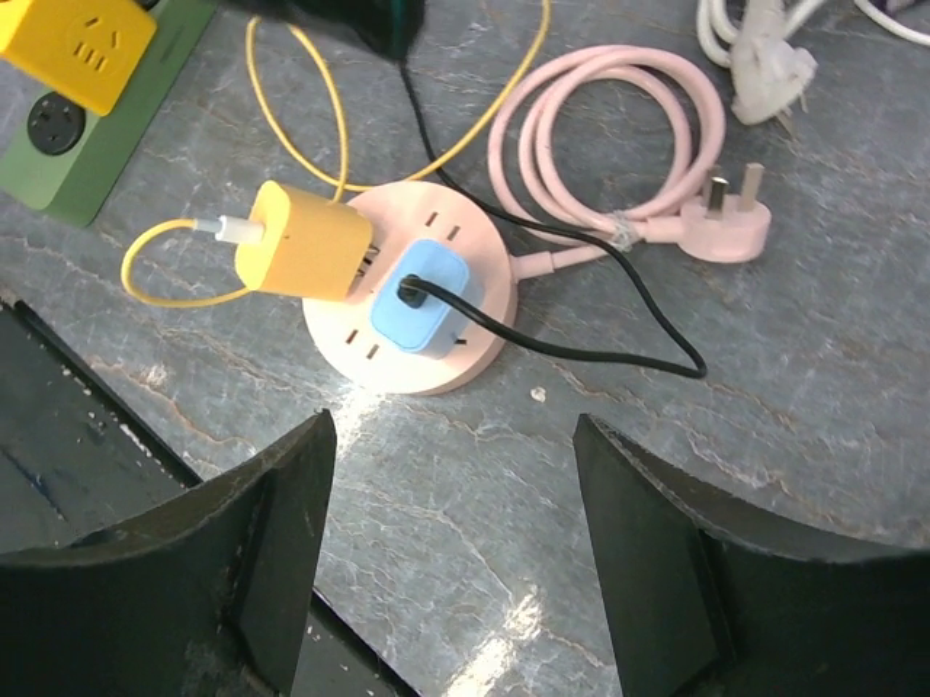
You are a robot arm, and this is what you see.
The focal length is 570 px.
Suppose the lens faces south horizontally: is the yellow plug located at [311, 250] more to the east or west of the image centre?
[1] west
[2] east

2

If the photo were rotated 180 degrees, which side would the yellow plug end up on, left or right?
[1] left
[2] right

2

